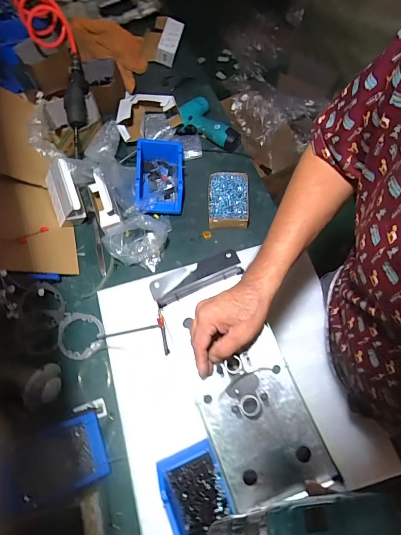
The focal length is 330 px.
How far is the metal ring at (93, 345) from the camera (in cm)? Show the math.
Opposite edges: (80, 312), (80, 360)
Physical span parallel to the image plane ≈ 10.9 cm
Span in pixels = 360 - 312 = 48 px
Depth = focal length · physical span / span in pixels = 330 · 10.9 / 48 = 74.9 cm
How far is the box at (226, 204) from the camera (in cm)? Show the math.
Opposite edges: (227, 172), (227, 227)
Physical span parallel to the image plane ≈ 14.2 cm
Span in pixels = 227 - 172 = 55 px
Depth = focal length · physical span / span in pixels = 330 · 14.2 / 55 = 85.2 cm
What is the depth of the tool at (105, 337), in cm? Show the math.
Opposite edges: (100, 336), (169, 353)
Physical span parallel to the image plane ≈ 15.8 cm
Span in pixels = √((169 - 100)² + (353 - 336)²) = 71 px
Depth = focal length · physical span / span in pixels = 330 · 15.8 / 71 = 73.4 cm
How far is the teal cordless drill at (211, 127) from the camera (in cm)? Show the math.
Opposite edges: (185, 103), (233, 152)
Physical span parallel to the image plane ≈ 19.1 cm
Span in pixels = √((233 - 185)² + (152 - 103)²) = 69 px
Depth = focal length · physical span / span in pixels = 330 · 19.1 / 69 = 91.3 cm
